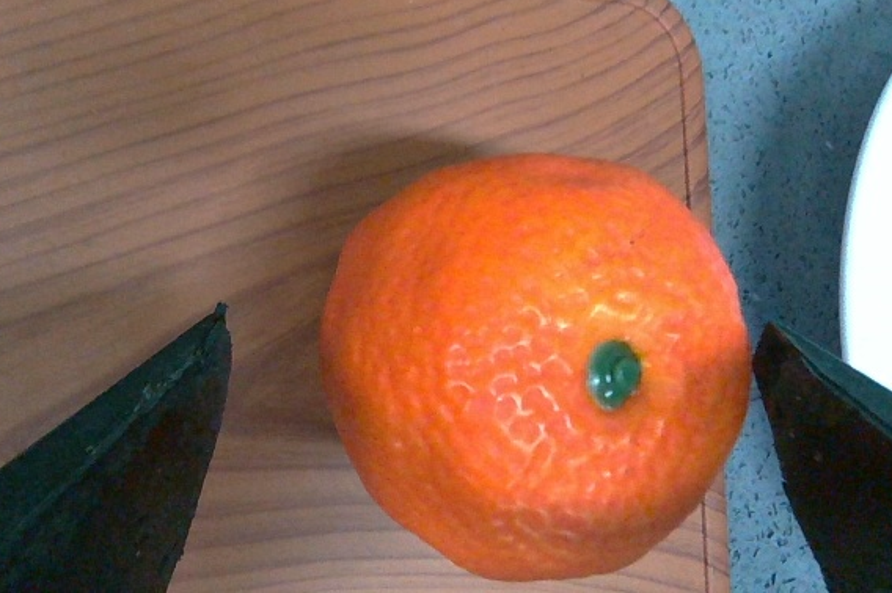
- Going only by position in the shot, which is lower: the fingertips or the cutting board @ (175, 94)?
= the fingertips
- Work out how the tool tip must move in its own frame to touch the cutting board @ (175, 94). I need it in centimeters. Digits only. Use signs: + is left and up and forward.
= (+6.6, +2.3, +5.5)
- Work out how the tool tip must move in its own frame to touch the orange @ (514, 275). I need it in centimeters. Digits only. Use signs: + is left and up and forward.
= (-0.1, +1.9, -0.9)
